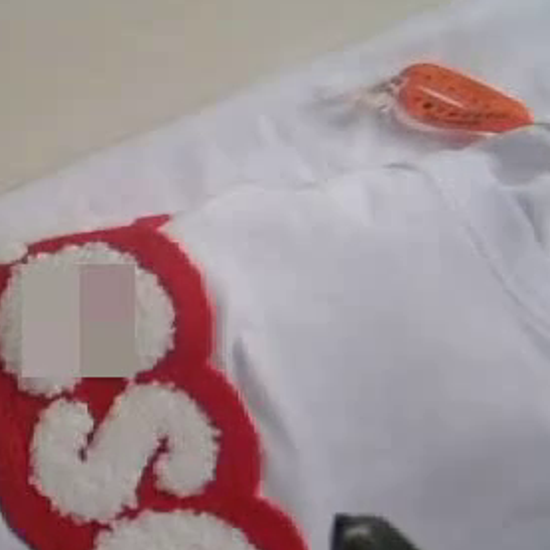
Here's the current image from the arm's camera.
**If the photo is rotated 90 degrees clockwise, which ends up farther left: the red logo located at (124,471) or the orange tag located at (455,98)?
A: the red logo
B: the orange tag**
A: the red logo

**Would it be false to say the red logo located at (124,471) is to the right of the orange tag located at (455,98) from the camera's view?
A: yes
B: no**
A: yes

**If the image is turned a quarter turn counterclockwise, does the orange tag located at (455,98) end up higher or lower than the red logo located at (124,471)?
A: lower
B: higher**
B: higher

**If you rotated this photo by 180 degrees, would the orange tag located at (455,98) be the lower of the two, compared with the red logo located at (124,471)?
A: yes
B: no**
A: yes

